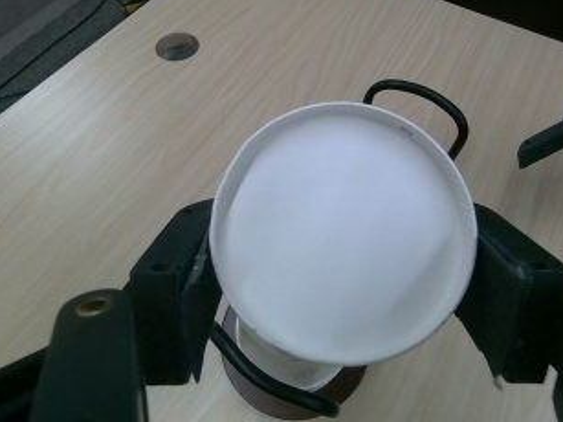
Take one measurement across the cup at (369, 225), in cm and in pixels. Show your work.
Real span ≈ 5.3 cm
Edge pixels: (217, 269), (469, 197)
Apparent span = √((469 - 217)² + (269 - 197)²) = 262 px
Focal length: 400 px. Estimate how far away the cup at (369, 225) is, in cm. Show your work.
Depth = focal length × real span / apparent span = 400 × 5.3 / 262 = 8.1 cm
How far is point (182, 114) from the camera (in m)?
0.397
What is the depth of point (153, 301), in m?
0.069
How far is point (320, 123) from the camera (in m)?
0.084
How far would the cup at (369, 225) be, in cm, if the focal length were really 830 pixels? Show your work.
Depth = focal length × real span / apparent span = 830 × 5.3 / 262 = 16.8 cm
